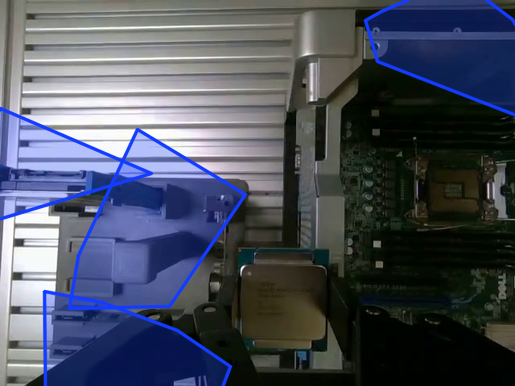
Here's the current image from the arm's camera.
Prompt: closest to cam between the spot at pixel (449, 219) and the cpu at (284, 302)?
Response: The cpu at (284, 302).

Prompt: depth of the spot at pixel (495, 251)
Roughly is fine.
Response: Around 13 inches.

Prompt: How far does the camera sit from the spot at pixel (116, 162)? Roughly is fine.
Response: Around 15 inches.

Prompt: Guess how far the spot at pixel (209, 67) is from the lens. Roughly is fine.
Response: Around 15 inches.

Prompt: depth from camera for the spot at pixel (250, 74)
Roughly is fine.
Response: Around 15 inches.

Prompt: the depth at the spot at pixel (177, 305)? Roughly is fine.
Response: Around 14 inches.

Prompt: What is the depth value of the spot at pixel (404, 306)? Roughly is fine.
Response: Around 13 inches.

